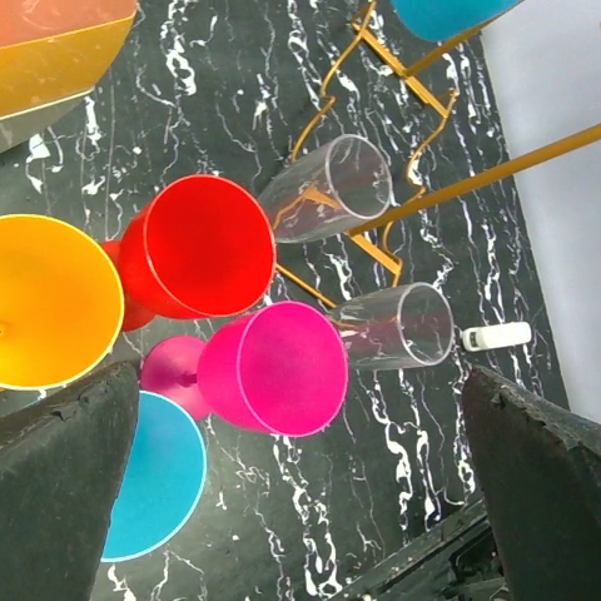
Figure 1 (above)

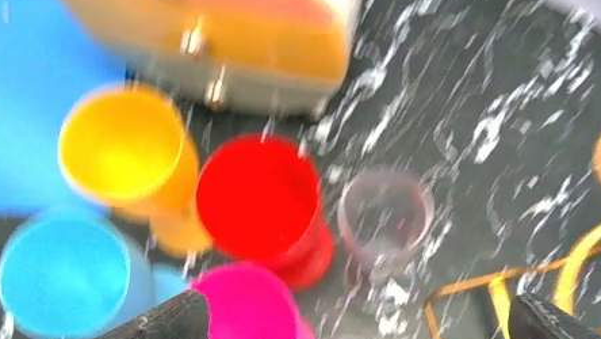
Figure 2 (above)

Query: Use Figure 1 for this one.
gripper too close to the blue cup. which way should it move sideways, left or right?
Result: Right
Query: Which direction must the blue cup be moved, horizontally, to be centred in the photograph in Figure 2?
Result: Right
